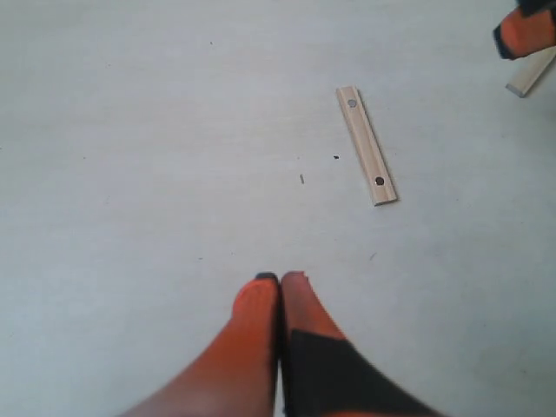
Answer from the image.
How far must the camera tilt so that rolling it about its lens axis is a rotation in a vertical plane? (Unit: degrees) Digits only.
70
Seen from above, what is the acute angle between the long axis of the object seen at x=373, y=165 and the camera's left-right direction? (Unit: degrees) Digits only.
77
